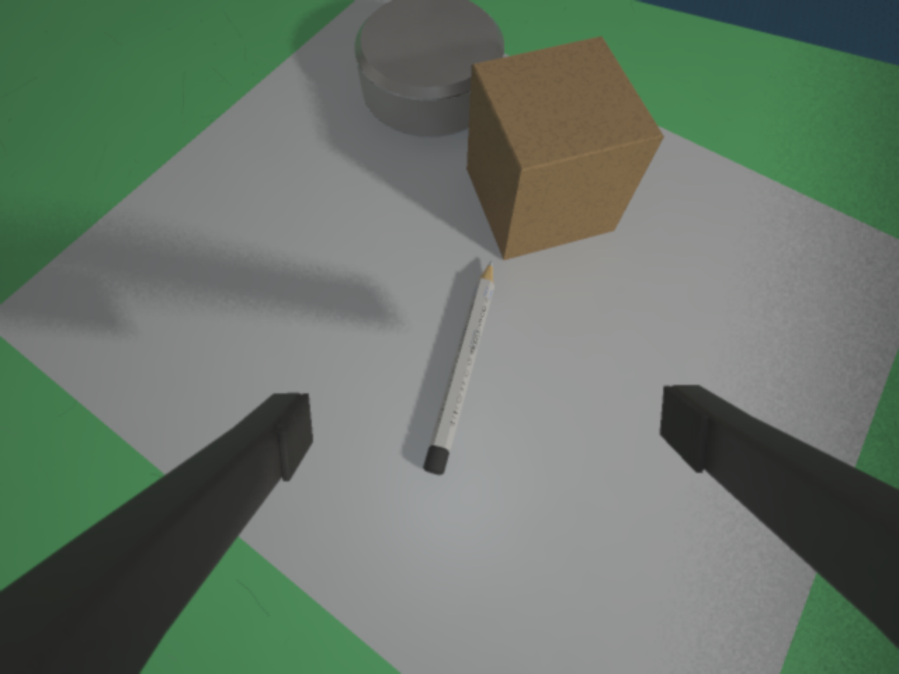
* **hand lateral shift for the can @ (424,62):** 25 mm to the left
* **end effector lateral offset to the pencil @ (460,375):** 6 mm to the left
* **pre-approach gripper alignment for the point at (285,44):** 119 mm to the left, then 169 mm up
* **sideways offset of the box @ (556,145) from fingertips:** 33 mm to the right
